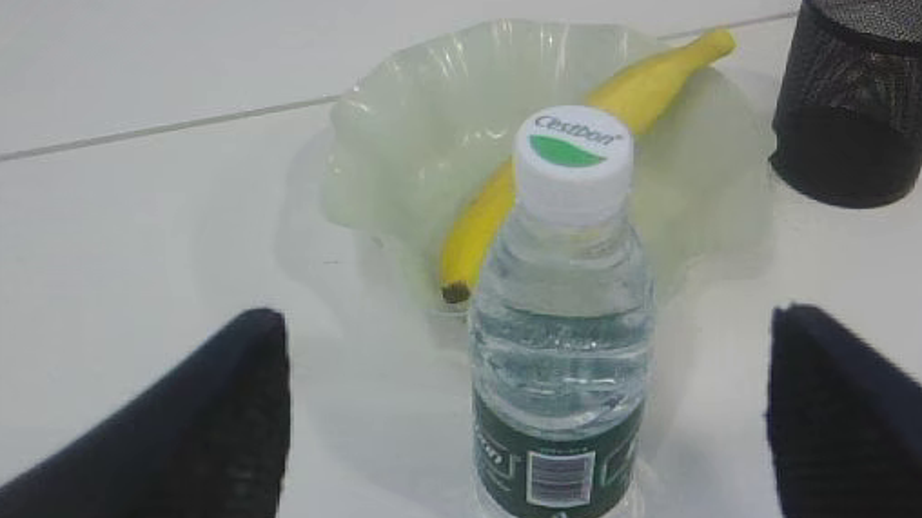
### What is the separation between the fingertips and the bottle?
133 millimeters.

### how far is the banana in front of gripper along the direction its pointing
334 millimeters.

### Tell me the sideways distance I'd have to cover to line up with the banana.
Right: 64 millimeters.

